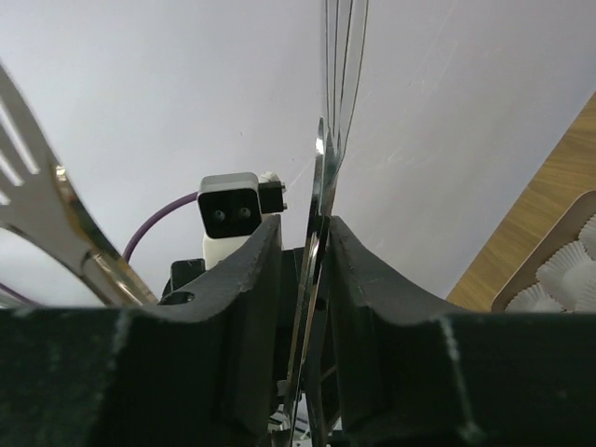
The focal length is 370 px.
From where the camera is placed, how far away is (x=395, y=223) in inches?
24.74

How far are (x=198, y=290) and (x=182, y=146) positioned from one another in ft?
1.854

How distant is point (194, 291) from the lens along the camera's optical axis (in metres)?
0.080

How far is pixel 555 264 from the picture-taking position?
47.4 cm

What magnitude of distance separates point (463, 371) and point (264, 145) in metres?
0.599

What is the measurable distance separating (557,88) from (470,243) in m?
0.280

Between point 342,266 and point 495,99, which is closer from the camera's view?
point 342,266

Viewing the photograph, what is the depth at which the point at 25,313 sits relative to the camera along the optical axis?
1.42 inches

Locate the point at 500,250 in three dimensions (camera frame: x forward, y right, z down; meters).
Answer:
(0.590, 0.324, 0.040)

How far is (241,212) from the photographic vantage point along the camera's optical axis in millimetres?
249

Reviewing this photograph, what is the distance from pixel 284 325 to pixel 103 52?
1.799 feet

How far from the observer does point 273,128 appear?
1.974 ft

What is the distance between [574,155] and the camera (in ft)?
1.821

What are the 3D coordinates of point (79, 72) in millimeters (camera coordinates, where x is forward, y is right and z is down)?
(564, -349, -240)

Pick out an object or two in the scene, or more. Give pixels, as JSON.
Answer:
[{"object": "tongs blade", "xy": [328, 140]}]

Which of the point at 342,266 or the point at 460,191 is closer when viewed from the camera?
the point at 342,266

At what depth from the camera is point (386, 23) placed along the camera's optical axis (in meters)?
0.566
